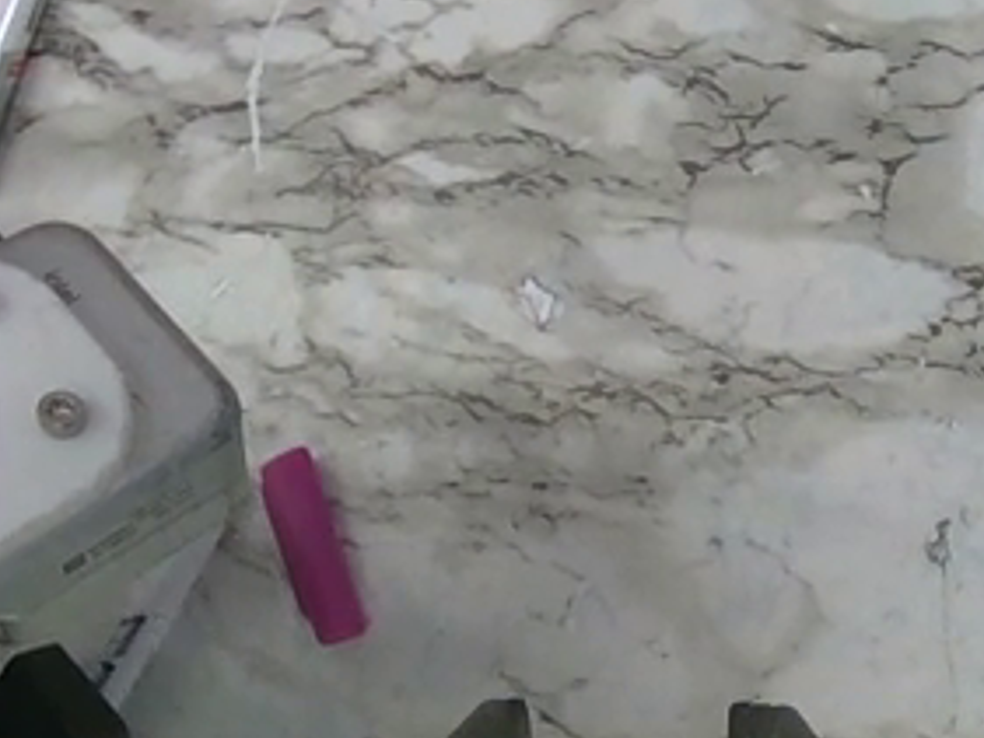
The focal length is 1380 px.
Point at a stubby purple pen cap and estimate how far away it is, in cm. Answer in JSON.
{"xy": [302, 515], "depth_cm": 29.4}
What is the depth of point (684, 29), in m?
0.290
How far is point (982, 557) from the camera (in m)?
0.278
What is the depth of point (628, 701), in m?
0.290
